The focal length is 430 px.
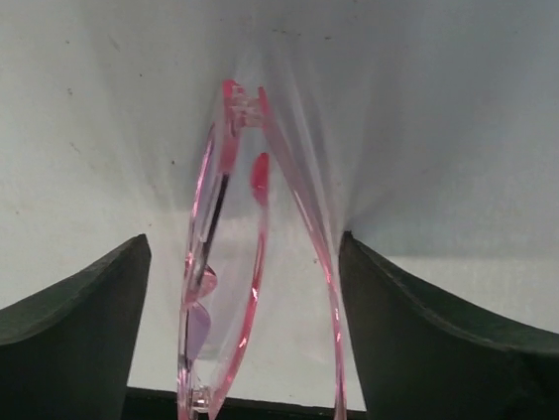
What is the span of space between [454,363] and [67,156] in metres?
0.146

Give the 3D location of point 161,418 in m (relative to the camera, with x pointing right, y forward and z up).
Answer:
(-0.070, 0.248, -0.122)

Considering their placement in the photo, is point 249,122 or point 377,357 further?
point 249,122

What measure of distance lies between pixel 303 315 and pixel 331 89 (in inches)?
3.68

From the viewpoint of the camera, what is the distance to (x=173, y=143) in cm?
14.5

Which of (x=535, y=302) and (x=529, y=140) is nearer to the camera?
(x=529, y=140)

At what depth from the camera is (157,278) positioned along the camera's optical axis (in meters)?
0.183

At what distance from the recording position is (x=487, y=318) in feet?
0.283

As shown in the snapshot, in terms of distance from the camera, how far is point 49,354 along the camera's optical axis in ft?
0.240

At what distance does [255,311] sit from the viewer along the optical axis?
181 mm

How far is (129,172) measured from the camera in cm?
15.5

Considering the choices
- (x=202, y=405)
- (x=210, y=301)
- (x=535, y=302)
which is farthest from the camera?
(x=202, y=405)

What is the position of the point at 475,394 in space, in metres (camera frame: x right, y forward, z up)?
(0.029, 0.066, -0.028)

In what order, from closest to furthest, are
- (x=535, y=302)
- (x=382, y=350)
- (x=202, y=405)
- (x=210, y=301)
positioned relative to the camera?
1. (x=382, y=350)
2. (x=535, y=302)
3. (x=210, y=301)
4. (x=202, y=405)

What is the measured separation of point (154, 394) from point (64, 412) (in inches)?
6.74

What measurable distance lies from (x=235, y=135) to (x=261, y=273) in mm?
58

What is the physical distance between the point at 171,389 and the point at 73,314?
16.5 cm

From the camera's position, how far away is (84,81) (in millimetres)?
139

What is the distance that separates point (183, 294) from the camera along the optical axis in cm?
18.4

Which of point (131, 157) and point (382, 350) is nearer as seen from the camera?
point (382, 350)

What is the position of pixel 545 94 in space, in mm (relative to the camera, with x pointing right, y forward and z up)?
(69, 116, 30)

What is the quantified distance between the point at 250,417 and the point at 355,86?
18.0 cm

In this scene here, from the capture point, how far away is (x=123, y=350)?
11.8 cm
